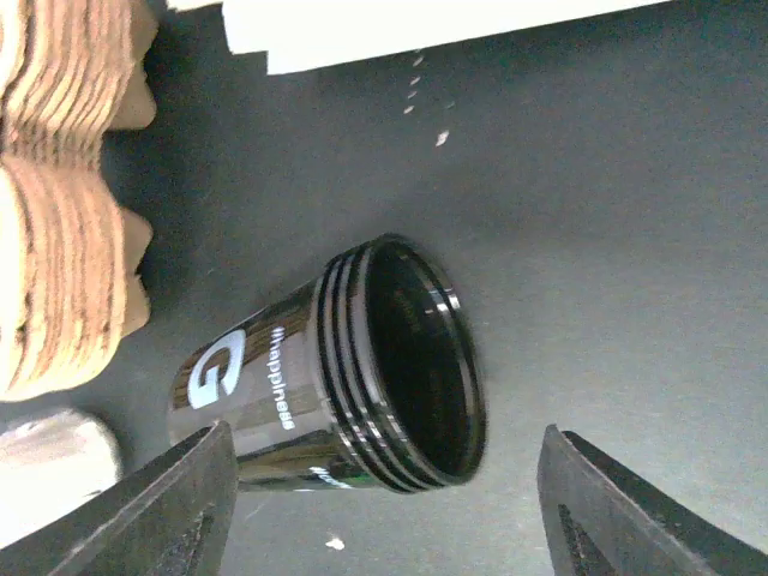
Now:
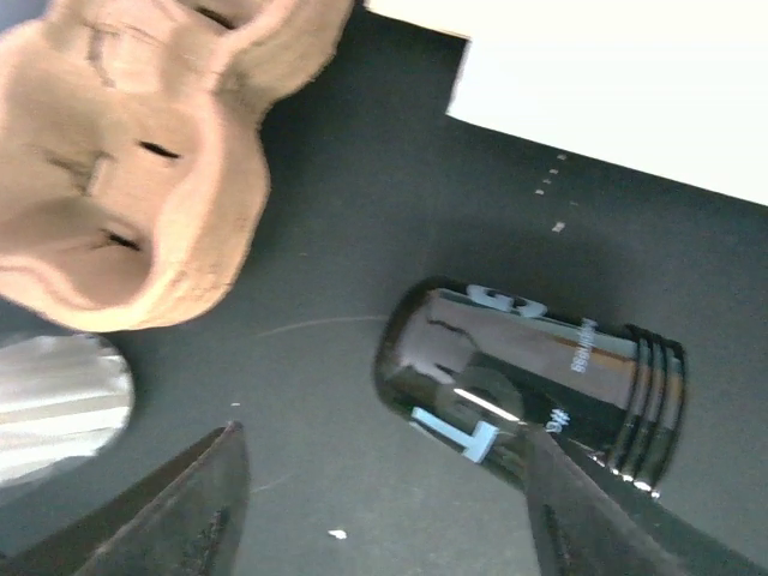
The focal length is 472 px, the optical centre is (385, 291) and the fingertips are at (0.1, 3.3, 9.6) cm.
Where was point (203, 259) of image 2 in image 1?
[49, 307]
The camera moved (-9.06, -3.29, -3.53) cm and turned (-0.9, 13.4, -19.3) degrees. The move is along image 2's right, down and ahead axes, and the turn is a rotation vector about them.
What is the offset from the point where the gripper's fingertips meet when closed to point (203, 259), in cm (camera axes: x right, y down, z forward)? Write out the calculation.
Match in image 1: (49, 307)
Lens distortion: small
Corrected for the turn = (49, 307) rotated by (0.9, -13.4, 19.3) degrees = (-134, 143)
Disparity in x = -134 - 203 = -337 px
Pixels from centre = -134 - 385 = -519 px
Depth = (focal length * move right - pixels from centre * move ahead) / disparity = (472 * (-9.06) - (-519) * (-3.53)) / (-337) = (-4276.32 - 1832.07) / (-337) = -6108.39 / (-337) = 18.1 cm
Right of the camera = (x - centre x) * depth / focal length = (203 - 385) * 18.1 / 472 = -7.0 cm
Down from the camera = (y - centre y) * depth / focal length = (259 - 291) * 18.1 / 472 = -1.2 cm
Offset = (right, down, depth) - fingertips = (-7.0, -1.2, 18.1) - (0.1, 3.3, 9.6) = (-7.1, -4.5, 8.5) cm
Between the fingers? no
